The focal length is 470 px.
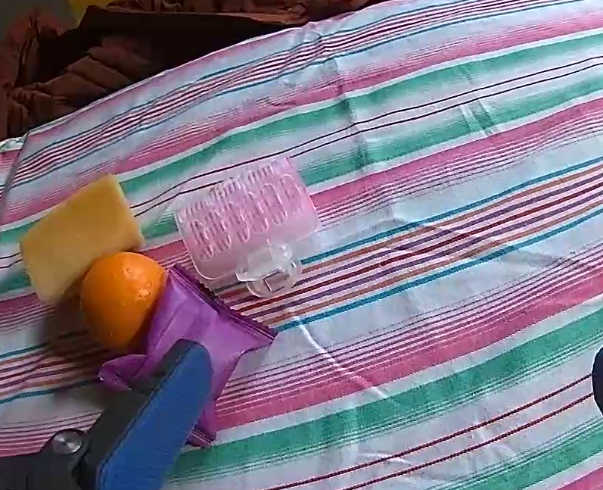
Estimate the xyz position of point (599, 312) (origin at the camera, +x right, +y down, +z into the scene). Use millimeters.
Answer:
(130, 33, 175)

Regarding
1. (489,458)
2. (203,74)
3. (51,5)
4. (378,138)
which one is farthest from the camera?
(51,5)

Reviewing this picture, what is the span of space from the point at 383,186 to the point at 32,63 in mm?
503

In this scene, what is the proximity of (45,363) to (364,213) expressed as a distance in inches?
8.13

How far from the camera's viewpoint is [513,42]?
276 millimetres

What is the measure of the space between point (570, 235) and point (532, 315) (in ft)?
0.156

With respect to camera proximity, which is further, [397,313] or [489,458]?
[397,313]

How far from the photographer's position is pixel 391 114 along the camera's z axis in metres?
0.266

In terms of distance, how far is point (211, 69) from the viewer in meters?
0.342

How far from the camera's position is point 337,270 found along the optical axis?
0.226 metres

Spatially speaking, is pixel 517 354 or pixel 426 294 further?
pixel 426 294

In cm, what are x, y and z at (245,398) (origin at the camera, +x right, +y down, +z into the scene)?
(-2.8, 7.0, 20.5)

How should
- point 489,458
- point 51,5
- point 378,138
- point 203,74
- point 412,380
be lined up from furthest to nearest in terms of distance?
1. point 51,5
2. point 203,74
3. point 378,138
4. point 412,380
5. point 489,458

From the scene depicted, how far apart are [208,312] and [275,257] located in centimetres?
4.0

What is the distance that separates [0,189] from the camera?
365 mm

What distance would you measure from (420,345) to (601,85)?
201mm

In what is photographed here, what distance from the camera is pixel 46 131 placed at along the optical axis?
0.376 metres

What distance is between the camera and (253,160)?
10.97 inches

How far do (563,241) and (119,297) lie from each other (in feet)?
0.689

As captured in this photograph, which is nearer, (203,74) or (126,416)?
(126,416)

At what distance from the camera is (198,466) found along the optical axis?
0.633 feet

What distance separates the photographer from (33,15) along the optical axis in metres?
0.485

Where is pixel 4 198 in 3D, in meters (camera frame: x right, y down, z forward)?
(-0.258, -0.032, 0.340)
